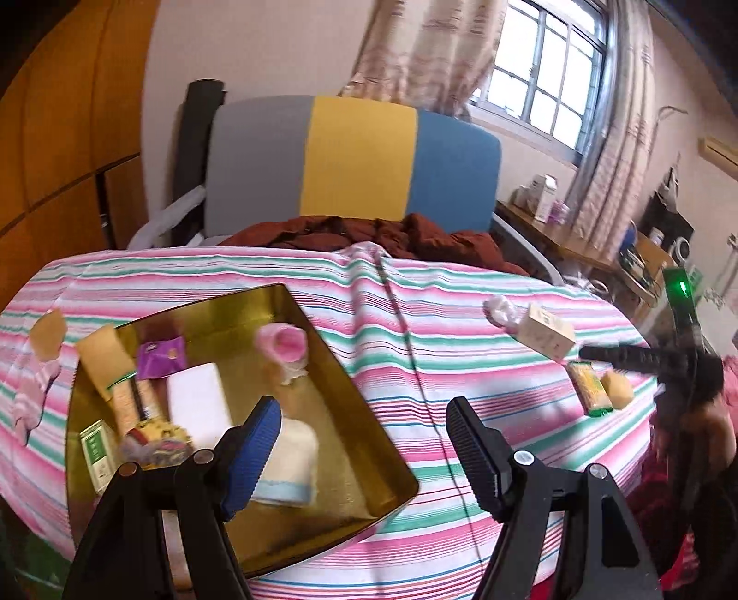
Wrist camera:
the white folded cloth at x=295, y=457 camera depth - 0.184m
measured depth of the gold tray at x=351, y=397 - 0.238m
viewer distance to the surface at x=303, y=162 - 0.847m
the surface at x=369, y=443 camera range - 0.229m
